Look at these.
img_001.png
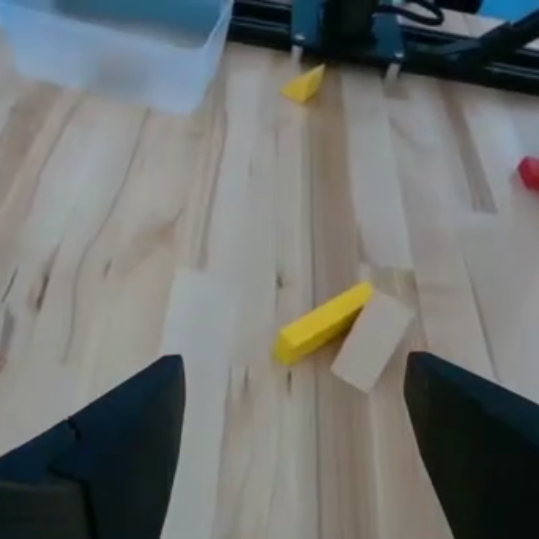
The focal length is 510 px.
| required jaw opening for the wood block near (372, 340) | 29 millimeters |
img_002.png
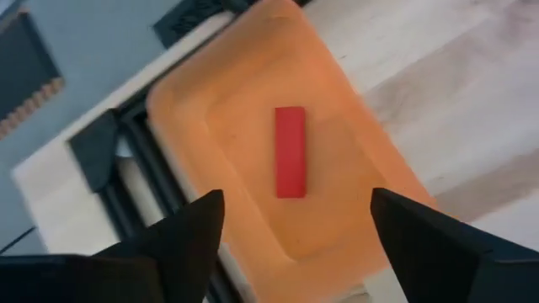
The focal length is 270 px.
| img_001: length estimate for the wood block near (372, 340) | 59 millimeters |
